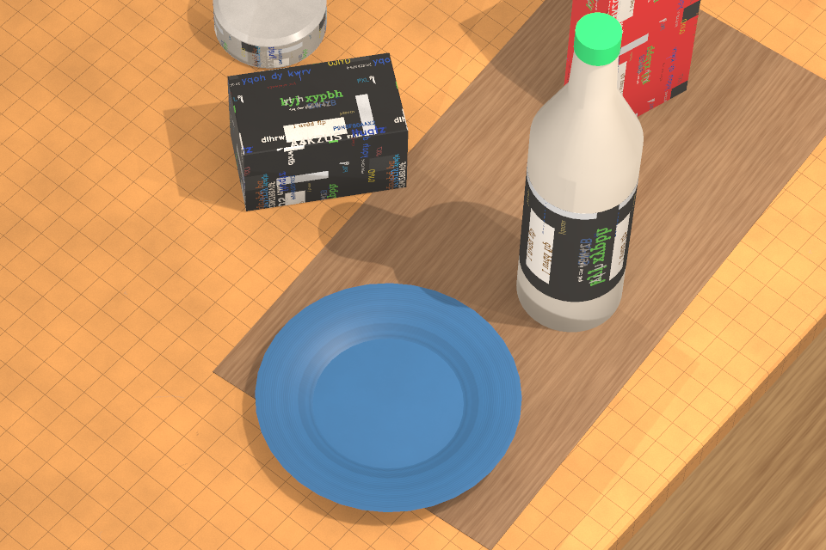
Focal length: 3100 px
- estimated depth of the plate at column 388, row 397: 7.1 ft.
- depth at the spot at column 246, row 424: 7.1 ft.
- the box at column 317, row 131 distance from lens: 7.2 ft.
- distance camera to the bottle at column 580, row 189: 6.7 ft.
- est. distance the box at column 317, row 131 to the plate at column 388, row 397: 0.7 ft.
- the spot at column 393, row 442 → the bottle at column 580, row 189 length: 0.8 ft.
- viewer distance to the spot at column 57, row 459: 7.0 ft.
